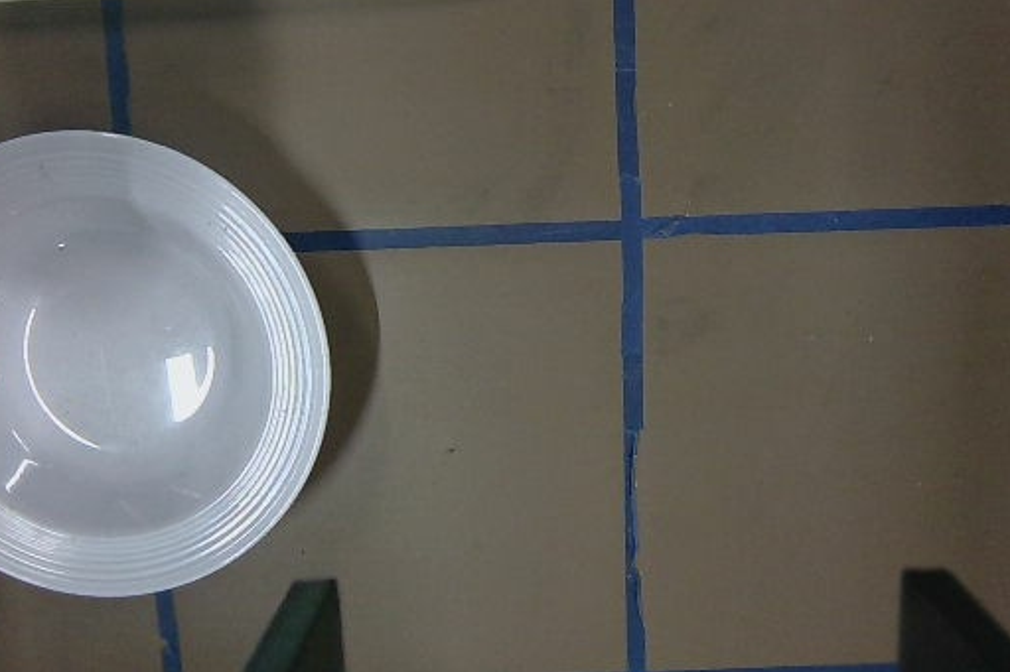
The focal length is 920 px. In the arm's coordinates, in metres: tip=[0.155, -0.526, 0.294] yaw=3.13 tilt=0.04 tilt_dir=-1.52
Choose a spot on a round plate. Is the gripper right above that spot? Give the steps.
Round plate: pixel (137, 436)
Spot straight below the gripper: (574, 335)
Offset right in the image: about -0.220 m
Offset up in the image: about -0.046 m
Image right, in the arm's axes = (cos(yaw), sin(yaw)) = (cos(3.13), sin(3.13)) = (-1.000, 0.012)
Image up, in the arm's axes = (-sin(yaw), cos(yaw)) = (-0.012, -1.000)
Move = offset right * image right + offset up * image up = -0.220 * (-1.000, 0.012) + (-0.046) * (-0.012, -1.000) = (0.221, 0.043) m
Goal = tip + move = (0.155, -0.526) + (0.221, 0.043) = (0.376, -0.483) m
Distance to move = sqrt(0.221^2 + 0.043^2) = 0.225 m
Lined up (within 0.02 m)? 0.225 >= 0.02, so no
